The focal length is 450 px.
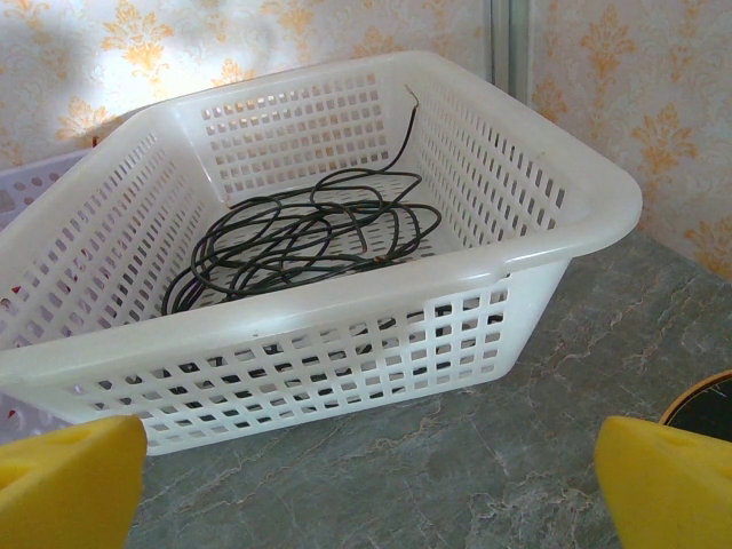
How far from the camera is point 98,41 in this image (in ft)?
1.263

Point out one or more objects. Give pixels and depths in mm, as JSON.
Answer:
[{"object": "white basket", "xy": [549, 246], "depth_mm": 134}]

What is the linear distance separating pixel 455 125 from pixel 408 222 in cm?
7.8

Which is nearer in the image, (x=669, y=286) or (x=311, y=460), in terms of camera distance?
(x=311, y=460)

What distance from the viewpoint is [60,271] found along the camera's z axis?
222mm

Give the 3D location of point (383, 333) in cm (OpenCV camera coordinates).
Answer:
(0.5, 2.2, 15.8)

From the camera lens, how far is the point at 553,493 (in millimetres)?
175

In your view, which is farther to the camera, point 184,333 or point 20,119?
point 20,119

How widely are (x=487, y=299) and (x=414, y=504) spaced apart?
9.1 centimetres

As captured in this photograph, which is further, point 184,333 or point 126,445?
point 184,333

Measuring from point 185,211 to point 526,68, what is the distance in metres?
0.367

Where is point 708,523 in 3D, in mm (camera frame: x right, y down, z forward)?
(49, 37, 64)

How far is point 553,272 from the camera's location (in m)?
0.157

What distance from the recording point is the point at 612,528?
162 millimetres

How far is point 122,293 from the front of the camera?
0.860 feet

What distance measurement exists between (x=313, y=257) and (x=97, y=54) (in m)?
0.280

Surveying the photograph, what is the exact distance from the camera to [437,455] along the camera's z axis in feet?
0.644

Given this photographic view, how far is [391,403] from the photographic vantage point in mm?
221
